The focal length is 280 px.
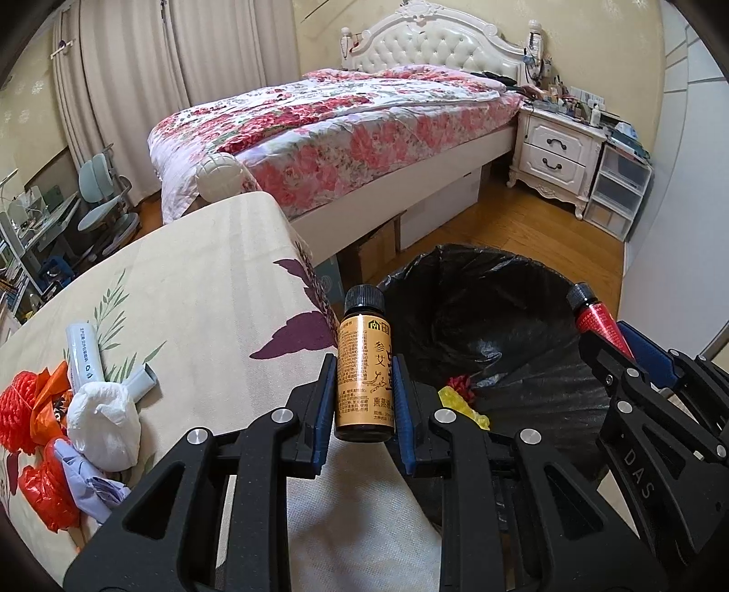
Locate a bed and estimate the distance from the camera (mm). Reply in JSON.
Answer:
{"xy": [346, 119], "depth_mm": 607}

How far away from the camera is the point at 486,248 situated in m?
0.284

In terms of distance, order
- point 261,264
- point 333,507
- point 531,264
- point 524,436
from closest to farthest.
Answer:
point 524,436
point 333,507
point 261,264
point 531,264

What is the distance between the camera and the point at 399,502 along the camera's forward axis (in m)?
0.095

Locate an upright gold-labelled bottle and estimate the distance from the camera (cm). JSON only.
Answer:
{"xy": [364, 382], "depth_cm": 9.9}

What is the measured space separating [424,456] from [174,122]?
1958 millimetres

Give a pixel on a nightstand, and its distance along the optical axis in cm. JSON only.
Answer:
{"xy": [555, 154], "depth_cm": 116.6}

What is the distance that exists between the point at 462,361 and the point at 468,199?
1.239 m

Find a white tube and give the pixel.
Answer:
[84, 355]

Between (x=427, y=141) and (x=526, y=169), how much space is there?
0.961 meters

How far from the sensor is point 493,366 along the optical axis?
0.294m

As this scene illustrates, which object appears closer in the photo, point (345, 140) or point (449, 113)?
point (345, 140)

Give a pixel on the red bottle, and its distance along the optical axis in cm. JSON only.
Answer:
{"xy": [597, 318], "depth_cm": 11.5}

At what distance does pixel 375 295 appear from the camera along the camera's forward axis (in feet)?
0.418

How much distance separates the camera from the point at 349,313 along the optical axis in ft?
0.411

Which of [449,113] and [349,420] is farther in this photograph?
[449,113]

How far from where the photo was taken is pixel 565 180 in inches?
47.67

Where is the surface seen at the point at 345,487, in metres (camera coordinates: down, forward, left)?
(0.082, 0.099, 0.009)

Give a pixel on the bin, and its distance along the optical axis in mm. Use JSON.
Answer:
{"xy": [482, 318], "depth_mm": 319}

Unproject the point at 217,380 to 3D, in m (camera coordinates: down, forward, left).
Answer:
(0.047, 0.133, 0.081)

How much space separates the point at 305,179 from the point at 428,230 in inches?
29.13

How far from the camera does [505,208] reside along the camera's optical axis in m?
1.363

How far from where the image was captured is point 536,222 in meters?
1.271
